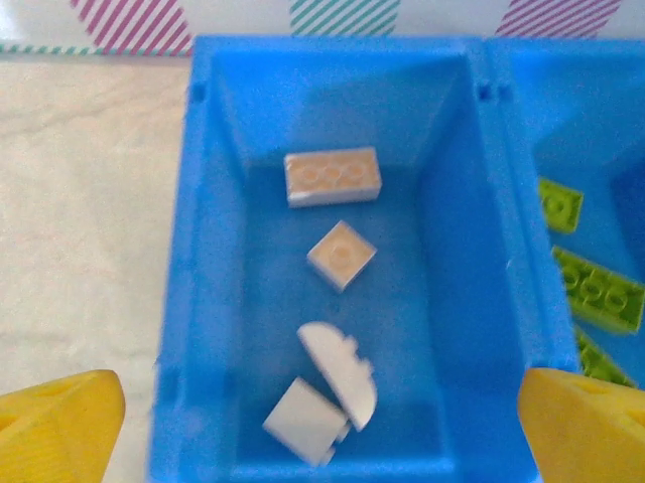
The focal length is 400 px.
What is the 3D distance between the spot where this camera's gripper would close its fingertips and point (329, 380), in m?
0.139

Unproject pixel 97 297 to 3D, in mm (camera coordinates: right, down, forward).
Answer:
(-149, 37, 267)

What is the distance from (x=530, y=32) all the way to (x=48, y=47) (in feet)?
1.360

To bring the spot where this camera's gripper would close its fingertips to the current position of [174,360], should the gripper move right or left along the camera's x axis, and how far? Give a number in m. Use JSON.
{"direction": "left", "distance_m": 0.055}

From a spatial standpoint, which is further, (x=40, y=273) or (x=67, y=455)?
(x=40, y=273)

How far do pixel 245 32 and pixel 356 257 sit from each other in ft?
0.687

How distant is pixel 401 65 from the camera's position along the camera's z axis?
209 mm

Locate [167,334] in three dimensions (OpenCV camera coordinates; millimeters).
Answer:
(-58, 35, 152)

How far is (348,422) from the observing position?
234 mm

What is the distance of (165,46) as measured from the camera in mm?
330

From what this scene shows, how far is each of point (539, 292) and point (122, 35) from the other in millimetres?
353

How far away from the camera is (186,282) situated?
16.1cm

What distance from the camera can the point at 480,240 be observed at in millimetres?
192

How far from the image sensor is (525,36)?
342 mm

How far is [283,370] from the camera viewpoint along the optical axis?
0.825ft

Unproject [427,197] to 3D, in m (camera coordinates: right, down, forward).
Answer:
(0.075, -0.031, 0.268)

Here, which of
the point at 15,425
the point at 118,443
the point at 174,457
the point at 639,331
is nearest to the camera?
the point at 15,425

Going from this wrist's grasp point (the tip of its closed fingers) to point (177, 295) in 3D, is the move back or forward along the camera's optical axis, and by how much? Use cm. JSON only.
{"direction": "forward", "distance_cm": 6.5}

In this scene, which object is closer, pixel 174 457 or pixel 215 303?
pixel 174 457

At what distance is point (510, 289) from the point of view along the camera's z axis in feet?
0.540

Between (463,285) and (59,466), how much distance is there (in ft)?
0.620

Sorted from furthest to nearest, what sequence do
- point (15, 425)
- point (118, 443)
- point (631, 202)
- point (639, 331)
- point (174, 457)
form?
point (631, 202)
point (639, 331)
point (118, 443)
point (174, 457)
point (15, 425)

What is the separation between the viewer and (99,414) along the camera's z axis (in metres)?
0.084

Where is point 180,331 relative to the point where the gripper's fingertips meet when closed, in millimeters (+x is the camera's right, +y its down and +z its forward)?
(-54, -1, 61)

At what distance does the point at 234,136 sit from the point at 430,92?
12.0cm

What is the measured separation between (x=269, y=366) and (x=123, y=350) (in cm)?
9.6

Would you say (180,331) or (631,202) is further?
(631,202)
